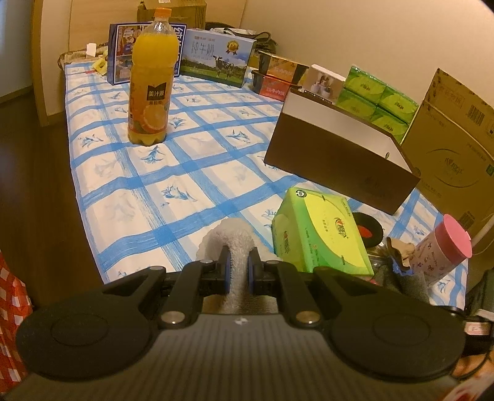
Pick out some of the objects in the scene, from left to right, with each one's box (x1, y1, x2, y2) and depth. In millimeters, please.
blue milk carton box: [107, 23, 186, 85], 546 mm
orange juice bottle: [128, 8, 179, 146], 326 mm
large cardboard box: [137, 0, 207, 29], 1091 mm
blue milk carton box: [180, 29, 255, 87], 779 mm
instant noodle bowl: [252, 70, 301, 101], 818 mm
instant noodle bowl: [258, 51, 309, 85], 764 mm
large cardboard box: [264, 90, 419, 214], 416 mm
green tissue pack: [272, 187, 374, 278], 254 mm
green tissue pack: [336, 89, 377, 121], 661 mm
green tissue pack: [344, 66, 386, 105], 611 mm
green tissue pack: [370, 107, 409, 143], 631 mm
gray cloth: [374, 265, 429, 303], 229 mm
green tissue pack: [379, 86, 419, 124], 583 mm

